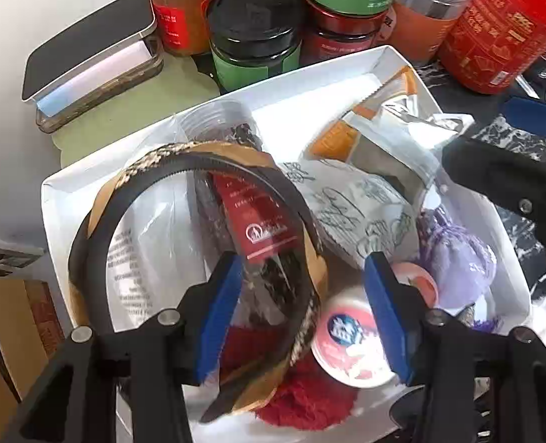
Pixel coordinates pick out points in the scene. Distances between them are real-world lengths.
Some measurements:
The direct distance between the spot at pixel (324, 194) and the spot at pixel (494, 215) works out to 15 centimeters.
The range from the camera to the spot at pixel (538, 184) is 6 centimeters.
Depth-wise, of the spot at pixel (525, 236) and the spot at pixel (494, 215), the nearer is the spot at pixel (494, 215).
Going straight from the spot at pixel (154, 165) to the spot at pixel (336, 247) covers 10 centimeters.
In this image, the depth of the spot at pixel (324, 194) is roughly 16 centimeters.
